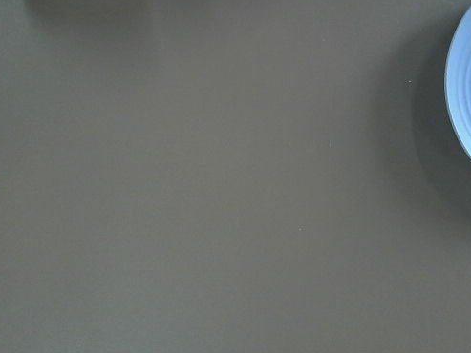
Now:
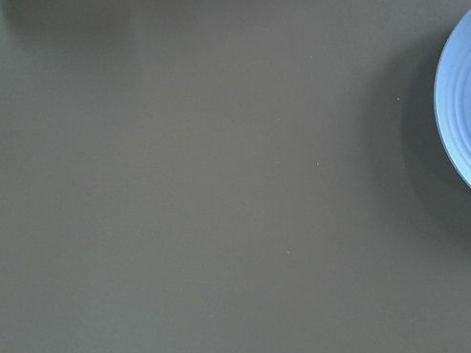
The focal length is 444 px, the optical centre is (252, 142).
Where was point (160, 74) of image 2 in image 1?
[176, 58]
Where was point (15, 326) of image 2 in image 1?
[45, 297]
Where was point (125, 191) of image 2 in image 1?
[145, 171]
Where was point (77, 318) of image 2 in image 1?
[102, 289]
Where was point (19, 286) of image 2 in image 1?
[47, 260]
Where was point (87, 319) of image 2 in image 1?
[111, 290]
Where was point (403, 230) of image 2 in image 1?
[412, 209]
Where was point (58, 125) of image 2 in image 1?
[80, 108]
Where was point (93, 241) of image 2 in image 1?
[115, 219]
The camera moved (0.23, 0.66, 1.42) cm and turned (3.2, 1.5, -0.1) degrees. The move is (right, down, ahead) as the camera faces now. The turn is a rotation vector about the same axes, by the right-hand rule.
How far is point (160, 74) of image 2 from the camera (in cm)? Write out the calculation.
In image 1: (176, 58)
Lens distortion: small
With the camera's turn undone = (176, 58) rotated by (-3.2, -1.5, 0.1) degrees = (165, 83)
Disparity in y = 83 - 74 = 9 px, too small to triangulate
Depth by eye: about 41.1 cm
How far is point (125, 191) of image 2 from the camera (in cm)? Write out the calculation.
In image 1: (145, 171)
Lens distortion: small
With the camera's turn undone = (145, 171) rotated by (-3.2, -1.5, 0.1) degrees = (132, 196)
Disparity in x = 132 - 125 = 7 px, too small to triangulate
Depth by eye: about 40.5 cm
